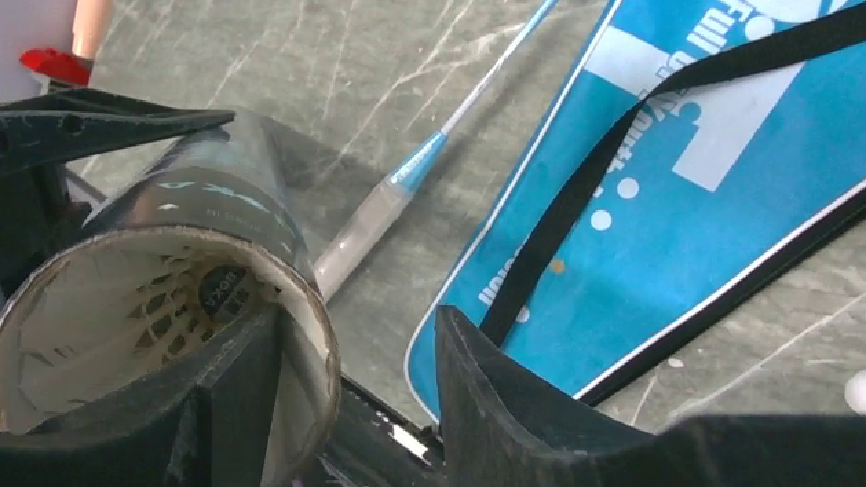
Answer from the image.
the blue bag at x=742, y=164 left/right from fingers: 203 mm to the right
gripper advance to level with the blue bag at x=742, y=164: 157 mm
